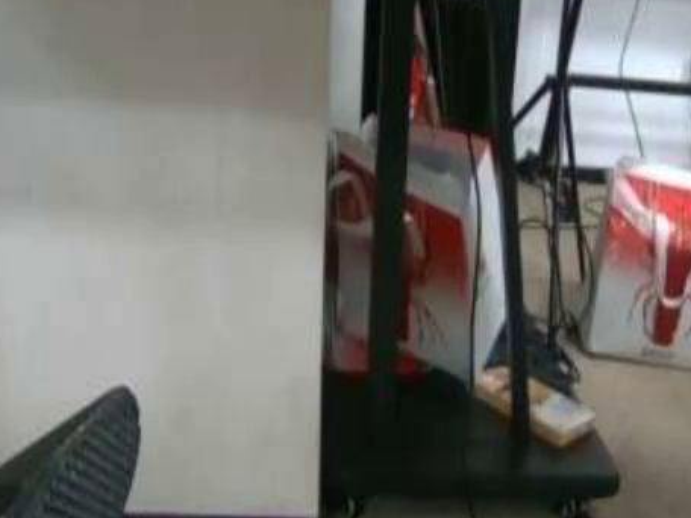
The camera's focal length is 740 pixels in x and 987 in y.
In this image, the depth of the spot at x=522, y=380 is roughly 40 inches.
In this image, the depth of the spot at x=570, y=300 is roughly 70 inches.
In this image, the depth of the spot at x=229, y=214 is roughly 33 inches.
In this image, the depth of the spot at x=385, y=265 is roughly 38 inches.
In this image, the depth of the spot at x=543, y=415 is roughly 42 inches.
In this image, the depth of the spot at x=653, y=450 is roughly 47 inches.
